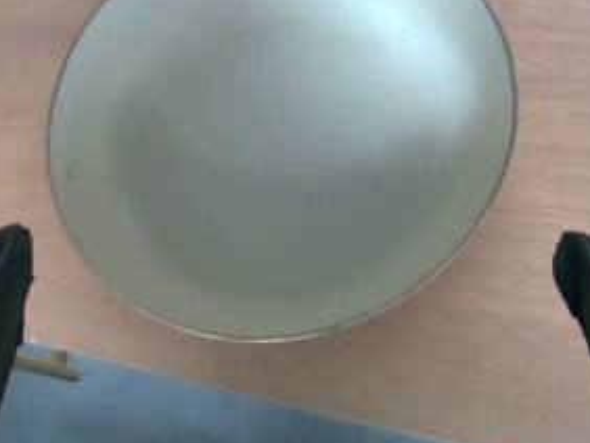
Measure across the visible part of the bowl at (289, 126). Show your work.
Real size ~ 13.7 cm
Edges: (49, 126), (513, 126)
Size in the image = 513 - 49 = 464 px
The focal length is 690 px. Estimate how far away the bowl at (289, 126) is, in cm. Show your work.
Depth = focal length * real size / size in the image = 690 * 13.7 / 464 = 20.4 cm
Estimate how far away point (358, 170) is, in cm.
20.7
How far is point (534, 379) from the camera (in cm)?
18.3
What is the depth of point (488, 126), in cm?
20.0
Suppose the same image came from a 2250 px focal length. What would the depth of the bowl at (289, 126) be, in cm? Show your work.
Depth = focal length * real size / size in the image = 2250 * 13.7 / 464 = 66.4 cm
